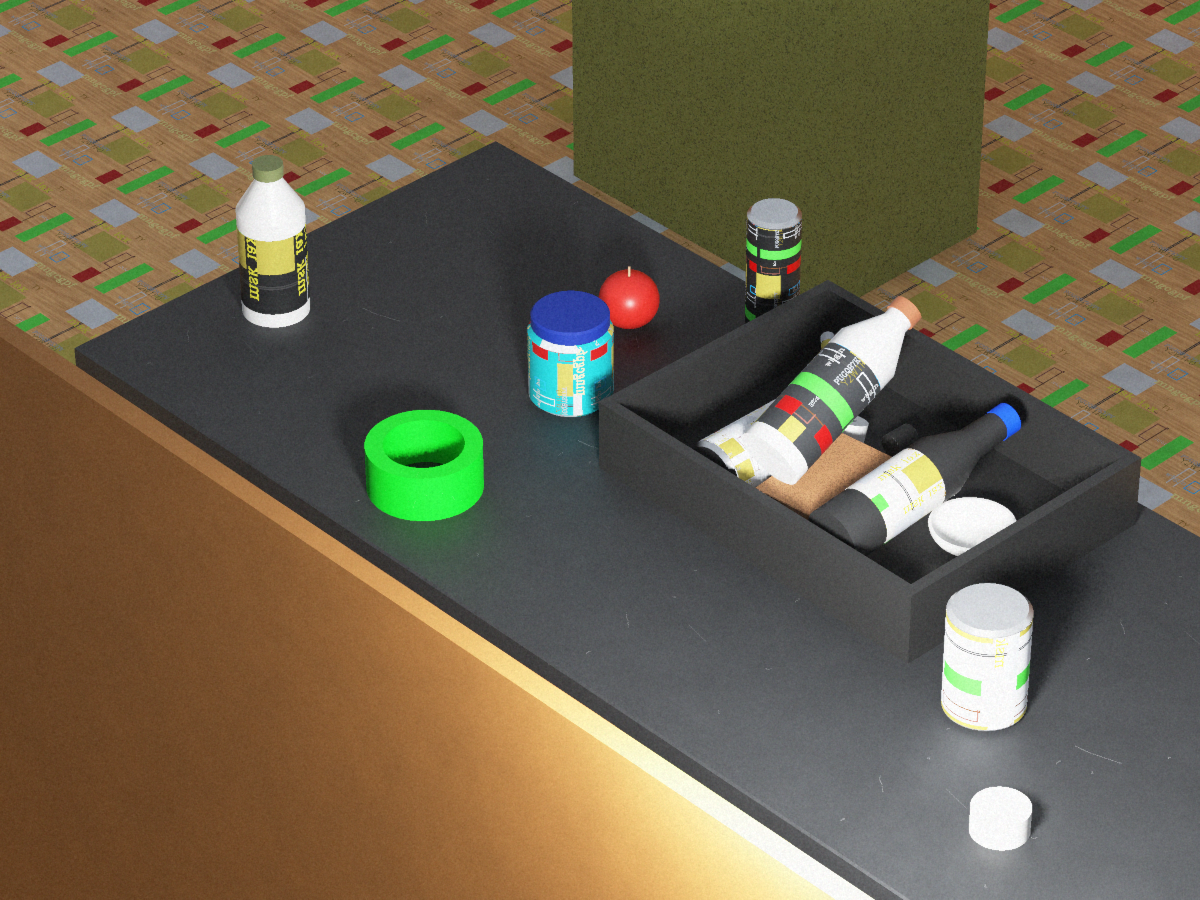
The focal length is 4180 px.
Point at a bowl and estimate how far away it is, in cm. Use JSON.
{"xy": [967, 523], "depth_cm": 382.1}
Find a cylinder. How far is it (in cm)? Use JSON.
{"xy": [899, 439], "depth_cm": 390.1}
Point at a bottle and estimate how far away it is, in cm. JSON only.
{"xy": [912, 482], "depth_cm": 374.4}
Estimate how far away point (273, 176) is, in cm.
402.2
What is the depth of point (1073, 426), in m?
3.829
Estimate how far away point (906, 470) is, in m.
3.749
